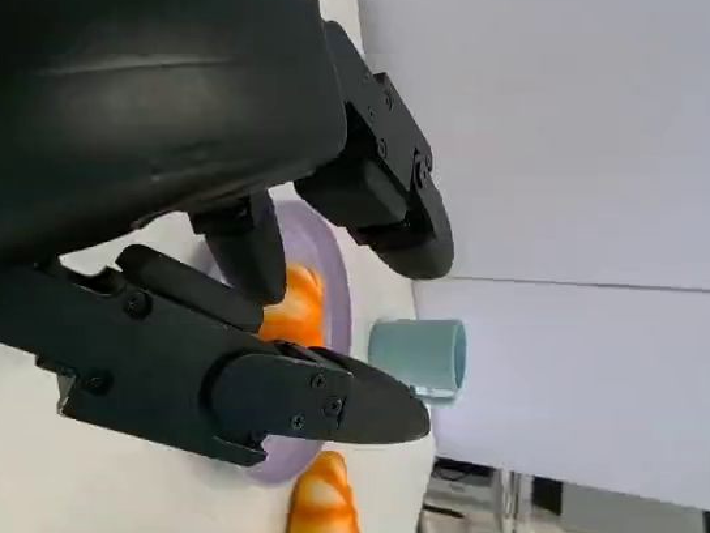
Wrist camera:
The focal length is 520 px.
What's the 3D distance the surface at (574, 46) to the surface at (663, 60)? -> 7.5 cm
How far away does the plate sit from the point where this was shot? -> Roughly 43.1 cm from the viewpoint.
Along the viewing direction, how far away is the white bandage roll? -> This image doesn't seem to have a white bandage roll in it.
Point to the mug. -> (419, 354)
